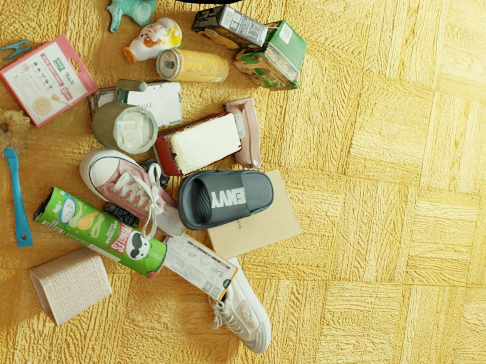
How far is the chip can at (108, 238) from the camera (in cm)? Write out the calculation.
Edge pixels: (42, 202), (163, 264)
Actual size across the line of sight ≈ 23.9 cm
Apparent size = √((163 - 42)² + (264 - 202)²) = 136 px
Focal length ≈ 580 px
Depth = focal length × actual size / apparent size = 580 × 23.9 / 136 = 101.9 cm
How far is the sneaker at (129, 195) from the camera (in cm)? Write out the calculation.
Edge pixels: (79, 169), (186, 229)
Actual size across the line of sight ≈ 21.6 cm
Apparent size = √((186 - 79)² + (229 - 169)²) = 123 px
Depth = focal length × actual size / apparent size = 580 × 21.6 / 123 = 101.9 cm
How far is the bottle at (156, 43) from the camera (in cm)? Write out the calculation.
Edge pixels: (123, 53), (180, 27)
Actual size across the line of sight ≈ 11.3 cm
Apparent size = √((180 - 123)² + (53 - 27)²) = 63 px
Depth = focal length × actual size / apparent size = 580 × 11.3 / 63 = 104.0 cm
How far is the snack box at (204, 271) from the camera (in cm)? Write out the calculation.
Edge pixels: (164, 241), (229, 284)
Actual size across the line of sight ≈ 15.1 cm
Apparent size = √((229 - 164)² + (284 - 241)²) = 78 px
Depth = focal length × actual size / apparent size = 580 × 15.1 / 78 = 112.3 cm
